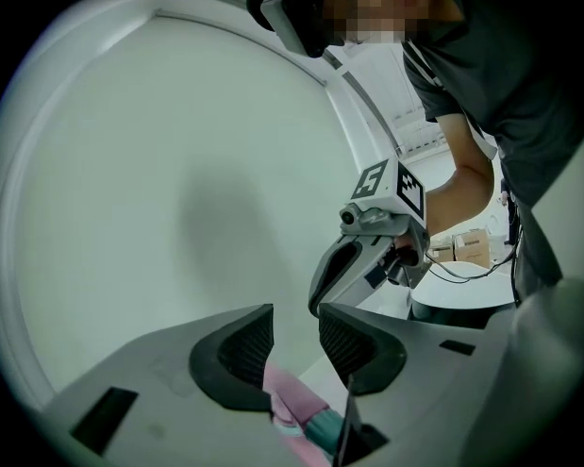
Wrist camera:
**Question:** camera to the pale wall located at <179, 182> distance pls
(Unit: centimeters)
**Answer:** Roughly 26.4 centimeters.

**Question:** Is pixel <288, 122> or pixel <220, 185> the nearer one?
**Answer:** Pixel <220, 185>.

**Question:** What depth would a depth sensor at the camera report for pixel <185, 268> (centimeters)?
**Answer:** Roughly 25.4 centimeters.

**Question:** Can you see whether pixel <266, 166> or pixel <219, 289> is farther from the camera?
**Answer:** Pixel <266, 166>.

**Question:** What's the depth to pixel <252, 133> (centimeters)?
**Answer:** Roughly 40.3 centimeters.

